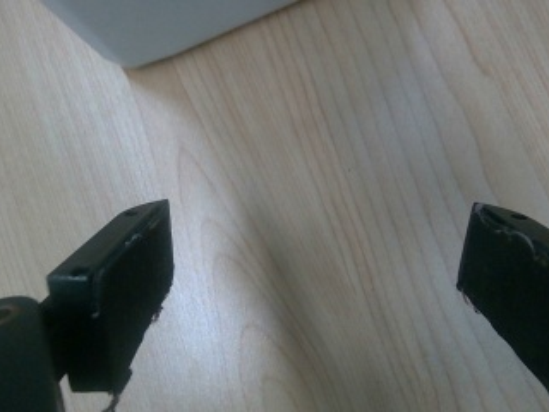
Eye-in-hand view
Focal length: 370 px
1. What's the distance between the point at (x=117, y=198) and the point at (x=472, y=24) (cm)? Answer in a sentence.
The actual distance between the point at (x=117, y=198) and the point at (x=472, y=24) is close to 16.5 centimetres.
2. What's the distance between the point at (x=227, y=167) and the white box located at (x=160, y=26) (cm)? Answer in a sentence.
The actual distance between the point at (x=227, y=167) and the white box located at (x=160, y=26) is close to 5.6 centimetres.
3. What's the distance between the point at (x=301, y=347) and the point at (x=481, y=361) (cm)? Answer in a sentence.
The actual distance between the point at (x=301, y=347) and the point at (x=481, y=361) is close to 7.0 centimetres.
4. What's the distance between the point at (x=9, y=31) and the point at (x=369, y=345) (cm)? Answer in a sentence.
The actual distance between the point at (x=9, y=31) and the point at (x=369, y=345) is close to 20.0 centimetres.
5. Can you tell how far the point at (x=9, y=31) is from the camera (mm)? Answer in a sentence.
Measured from the camera, the point at (x=9, y=31) is 161 millimetres away.
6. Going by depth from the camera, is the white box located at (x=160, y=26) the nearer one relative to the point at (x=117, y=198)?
Yes
